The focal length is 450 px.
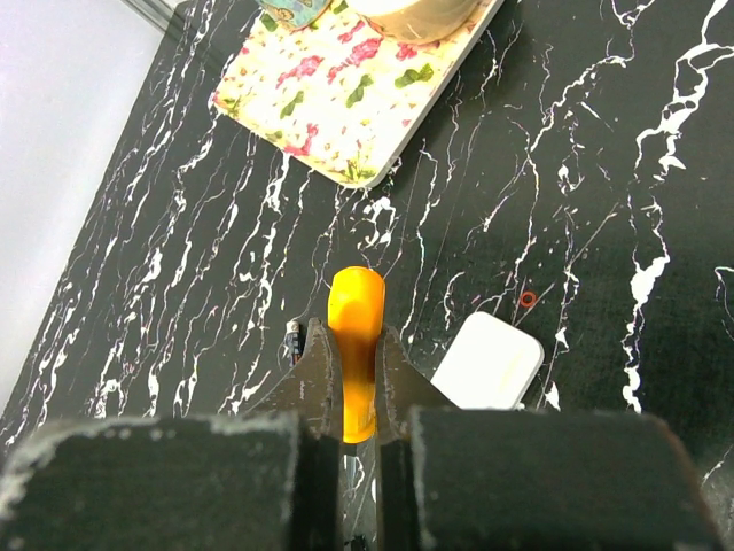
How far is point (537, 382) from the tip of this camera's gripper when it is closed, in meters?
0.15

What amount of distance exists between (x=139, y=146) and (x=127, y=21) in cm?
22.5

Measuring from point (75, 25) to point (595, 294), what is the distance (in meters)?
0.77

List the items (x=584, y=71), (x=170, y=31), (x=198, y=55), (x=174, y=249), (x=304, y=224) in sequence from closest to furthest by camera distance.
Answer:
1. (x=584, y=71)
2. (x=304, y=224)
3. (x=174, y=249)
4. (x=198, y=55)
5. (x=170, y=31)

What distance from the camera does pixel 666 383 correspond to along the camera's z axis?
0.724 ft

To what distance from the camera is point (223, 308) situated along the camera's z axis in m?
0.42

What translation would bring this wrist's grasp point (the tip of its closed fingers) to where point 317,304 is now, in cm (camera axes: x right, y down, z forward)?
(-4.2, 0.0, 21.2)

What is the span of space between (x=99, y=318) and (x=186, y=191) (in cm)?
19.4

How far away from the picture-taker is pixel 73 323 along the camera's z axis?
583 millimetres

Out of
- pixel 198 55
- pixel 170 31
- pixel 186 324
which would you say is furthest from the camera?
pixel 170 31

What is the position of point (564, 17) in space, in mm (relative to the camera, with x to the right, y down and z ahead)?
(137, -186, 315)

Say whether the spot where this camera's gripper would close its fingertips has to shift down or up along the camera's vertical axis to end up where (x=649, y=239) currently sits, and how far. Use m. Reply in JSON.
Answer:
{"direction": "up", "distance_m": 0.042}

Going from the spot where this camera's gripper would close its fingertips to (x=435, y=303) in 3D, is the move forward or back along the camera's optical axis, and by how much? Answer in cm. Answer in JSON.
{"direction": "forward", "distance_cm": 15.5}

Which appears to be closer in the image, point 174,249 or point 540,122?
point 540,122

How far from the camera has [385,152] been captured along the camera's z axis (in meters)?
0.36

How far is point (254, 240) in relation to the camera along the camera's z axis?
42.9cm

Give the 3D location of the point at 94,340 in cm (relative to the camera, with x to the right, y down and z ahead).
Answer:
(-33.6, 7.3, 54.0)

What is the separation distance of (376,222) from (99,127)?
0.56m

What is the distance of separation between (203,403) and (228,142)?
285 millimetres

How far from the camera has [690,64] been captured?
0.26m

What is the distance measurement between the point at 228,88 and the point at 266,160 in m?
0.14

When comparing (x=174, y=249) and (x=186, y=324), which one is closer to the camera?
(x=186, y=324)

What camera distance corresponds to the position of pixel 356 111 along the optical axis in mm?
397

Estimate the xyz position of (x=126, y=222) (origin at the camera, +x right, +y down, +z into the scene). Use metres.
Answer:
(-0.320, -0.076, 0.583)

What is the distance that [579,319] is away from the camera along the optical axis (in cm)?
25.2

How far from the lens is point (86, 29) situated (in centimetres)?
64.9

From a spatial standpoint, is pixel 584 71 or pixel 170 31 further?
pixel 170 31
